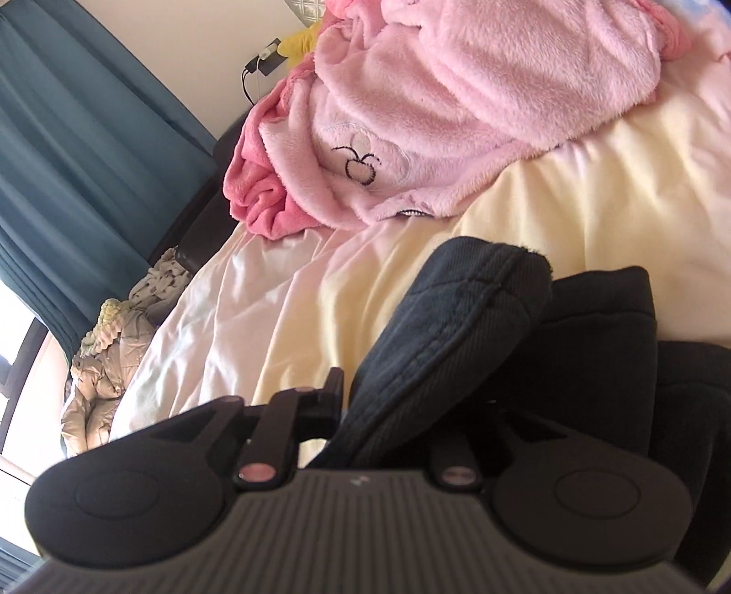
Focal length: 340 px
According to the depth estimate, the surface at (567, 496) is forty-three millimetres from the camera.
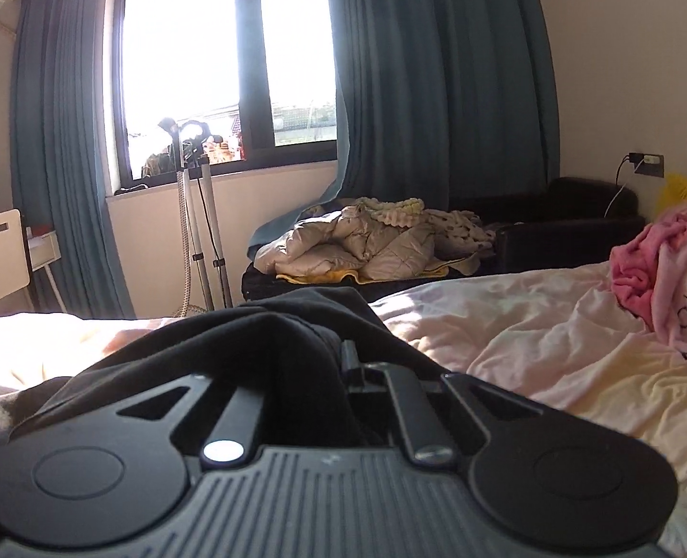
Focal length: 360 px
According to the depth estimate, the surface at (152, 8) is one thousand three hundred ninety millimetres from the camera.
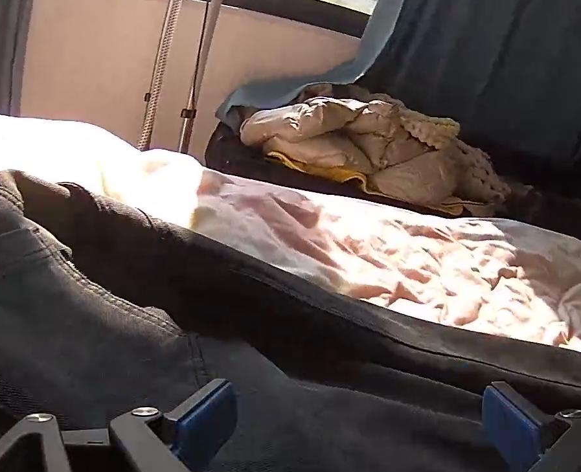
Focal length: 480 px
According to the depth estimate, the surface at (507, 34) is one thousand six hundred twenty millimetres from the camera.
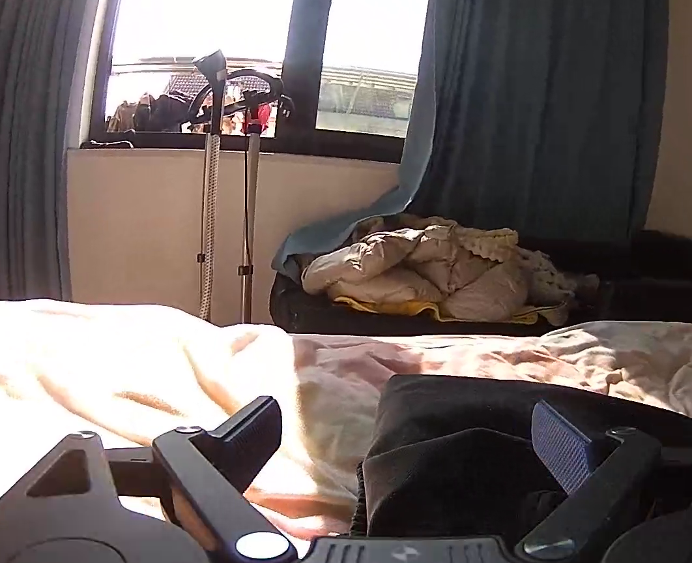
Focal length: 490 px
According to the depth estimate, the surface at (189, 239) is one thousand six hundred fifty-five millimetres from the camera.
